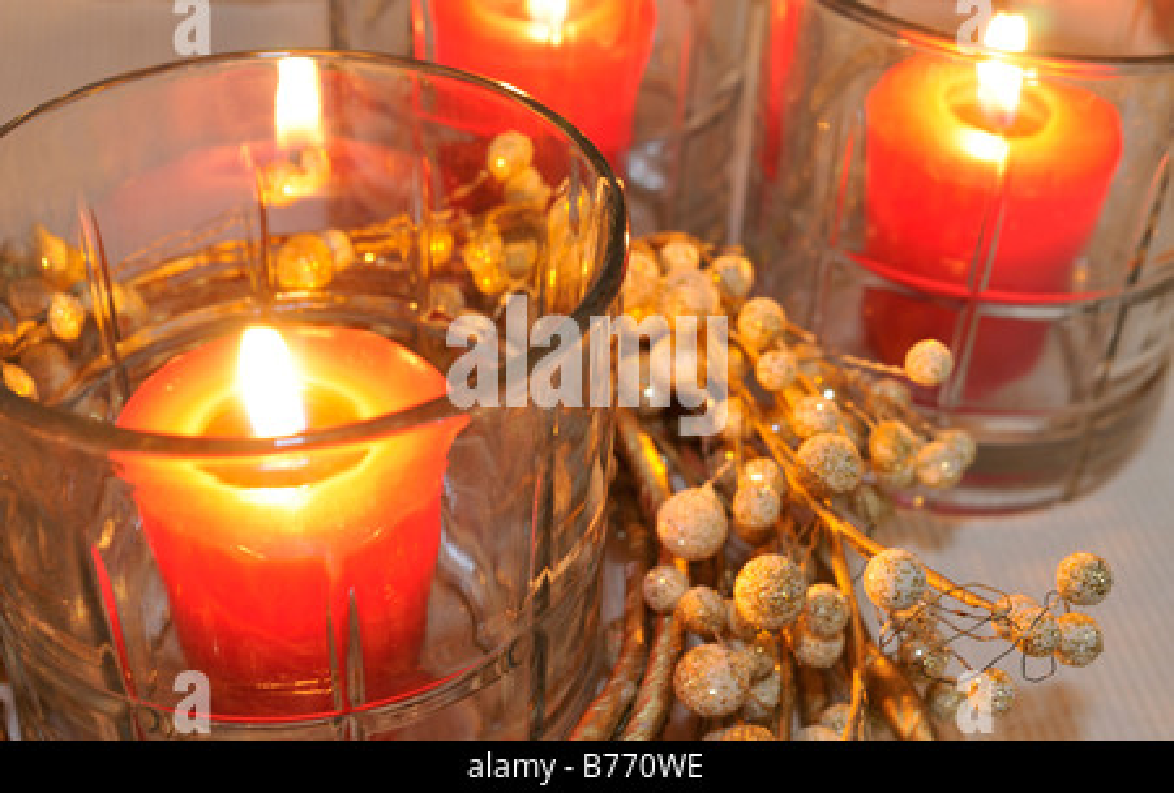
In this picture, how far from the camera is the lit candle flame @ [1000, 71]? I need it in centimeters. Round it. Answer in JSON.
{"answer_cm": 38}

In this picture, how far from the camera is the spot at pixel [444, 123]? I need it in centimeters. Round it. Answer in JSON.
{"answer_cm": 37}

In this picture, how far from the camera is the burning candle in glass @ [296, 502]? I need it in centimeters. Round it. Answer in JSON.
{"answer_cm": 31}

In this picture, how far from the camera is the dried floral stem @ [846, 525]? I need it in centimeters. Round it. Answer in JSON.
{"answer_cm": 36}

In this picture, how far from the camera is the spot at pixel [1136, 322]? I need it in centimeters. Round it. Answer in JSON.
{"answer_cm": 42}

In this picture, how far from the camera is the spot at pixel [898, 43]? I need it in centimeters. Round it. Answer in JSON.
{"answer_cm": 39}

